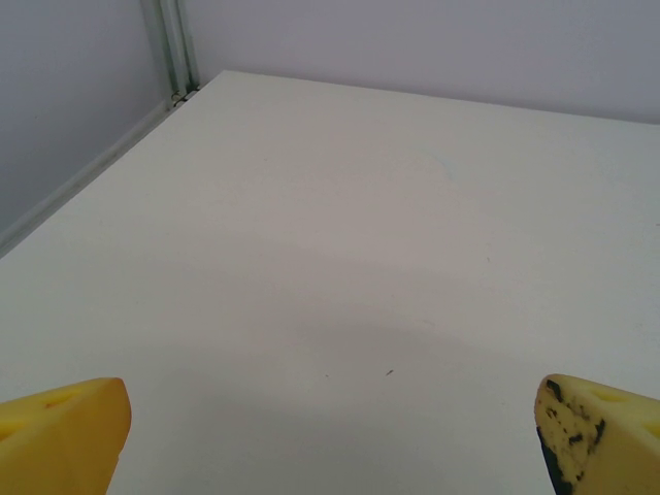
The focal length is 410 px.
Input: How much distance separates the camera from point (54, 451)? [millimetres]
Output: 71 mm
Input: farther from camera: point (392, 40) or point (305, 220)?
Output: point (392, 40)
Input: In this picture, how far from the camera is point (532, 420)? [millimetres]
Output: 176 mm
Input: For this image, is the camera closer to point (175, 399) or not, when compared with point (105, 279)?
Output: yep
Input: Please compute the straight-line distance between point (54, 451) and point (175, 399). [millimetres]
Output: 114 mm
